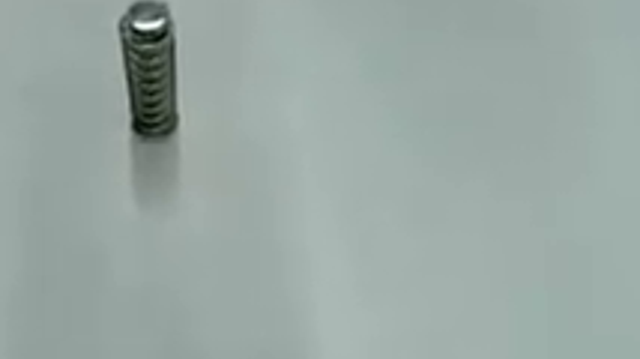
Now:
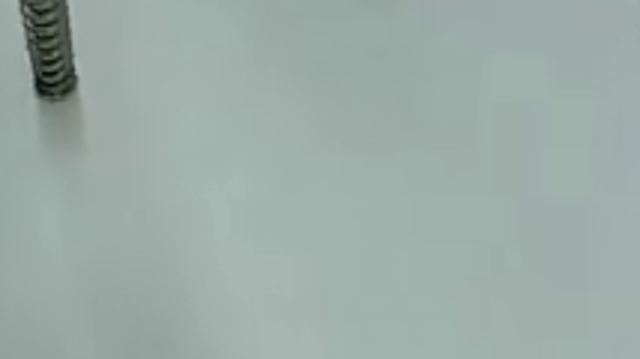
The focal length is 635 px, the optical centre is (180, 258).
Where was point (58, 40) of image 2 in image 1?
[162, 84]
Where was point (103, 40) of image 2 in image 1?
[211, 76]
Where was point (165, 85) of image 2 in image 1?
[269, 138]
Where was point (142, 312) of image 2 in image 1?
out of view
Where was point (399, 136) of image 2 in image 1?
[500, 232]
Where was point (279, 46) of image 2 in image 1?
[395, 111]
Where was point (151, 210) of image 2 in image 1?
[231, 276]
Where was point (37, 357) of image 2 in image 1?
out of view
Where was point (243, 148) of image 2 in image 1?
[338, 222]
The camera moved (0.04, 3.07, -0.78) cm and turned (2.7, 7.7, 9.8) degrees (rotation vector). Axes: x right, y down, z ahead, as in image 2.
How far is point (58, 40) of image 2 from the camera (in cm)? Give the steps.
Same point in image 1: (162, 84)
Lens distortion: too large to triangulate
Depth ≈ 20.4 cm
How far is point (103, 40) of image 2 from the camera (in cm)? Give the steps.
Same point in image 1: (211, 76)
Lens distortion: too large to triangulate
Depth ≈ 24.0 cm
